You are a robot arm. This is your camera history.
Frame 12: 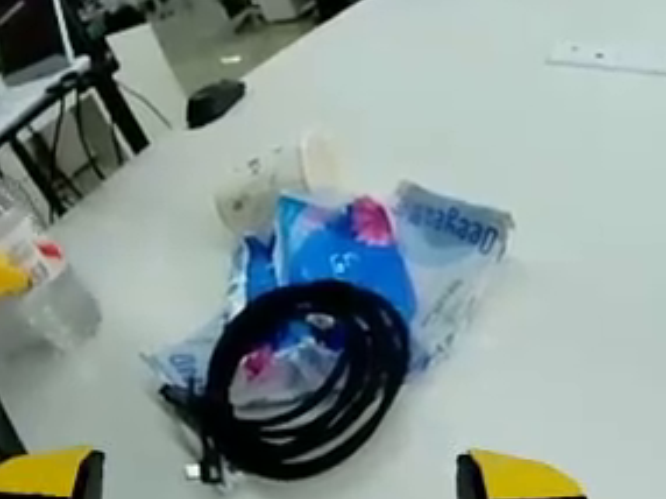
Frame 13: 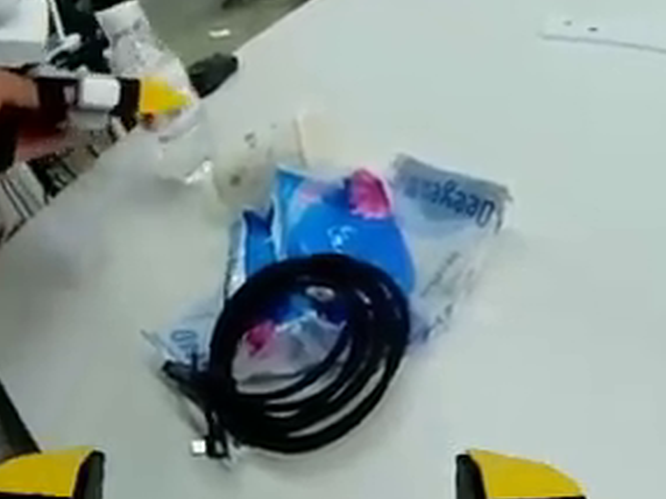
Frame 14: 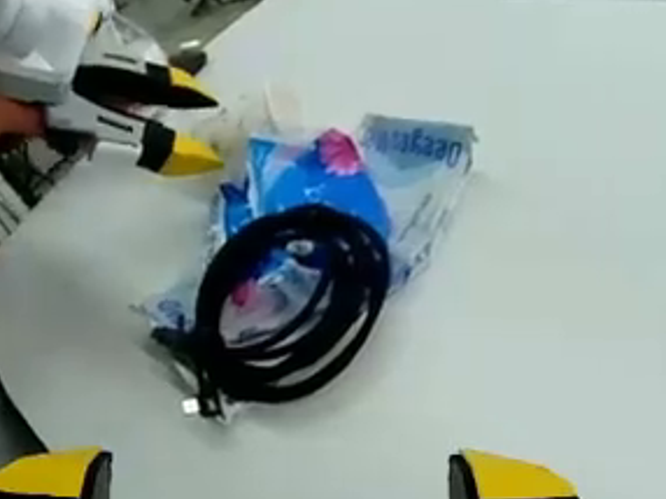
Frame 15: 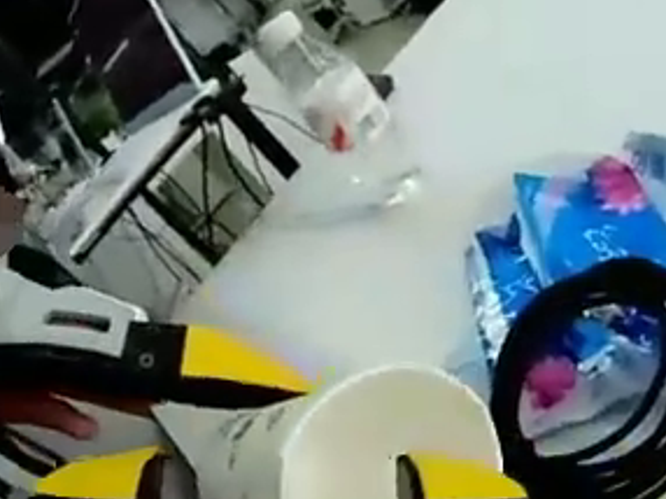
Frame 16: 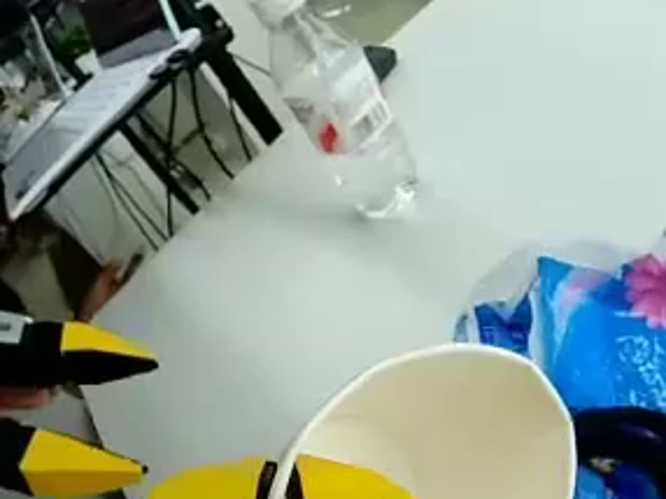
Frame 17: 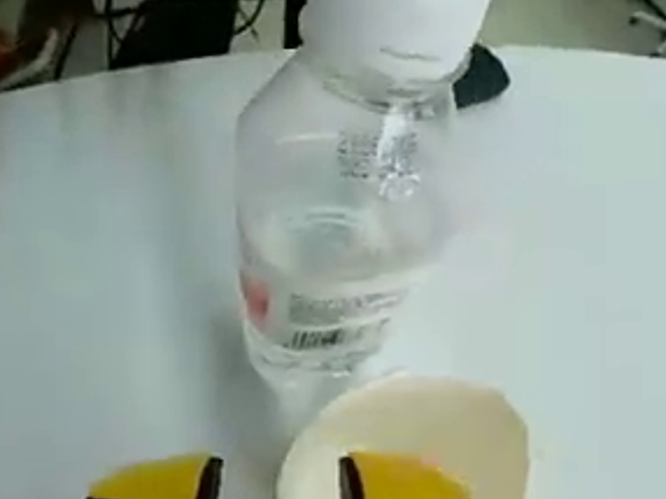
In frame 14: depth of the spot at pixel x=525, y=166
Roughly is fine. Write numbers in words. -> two hundred eighty-five millimetres
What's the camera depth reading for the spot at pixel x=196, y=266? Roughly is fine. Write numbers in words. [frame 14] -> three hundred thirty-two millimetres
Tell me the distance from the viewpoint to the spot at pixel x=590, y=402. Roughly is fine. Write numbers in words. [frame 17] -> two hundred twenty-six millimetres
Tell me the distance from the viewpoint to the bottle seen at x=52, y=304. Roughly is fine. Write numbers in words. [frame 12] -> three hundred fourteen millimetres
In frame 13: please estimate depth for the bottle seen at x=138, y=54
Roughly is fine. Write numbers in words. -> three hundred sixty-six millimetres
